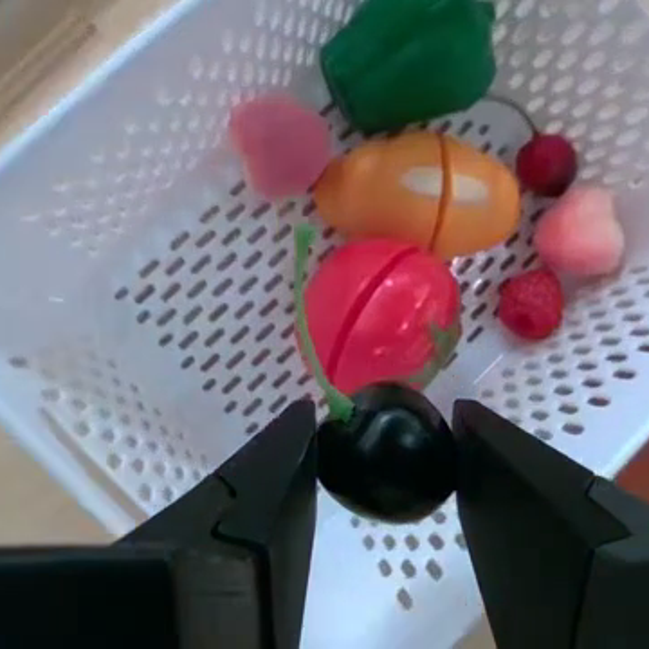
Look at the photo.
vector from the fingertips to the dark cherry, camera axes (x right, y down, z forward), in m? Answer: [-0.003, 0.001, -0.013]
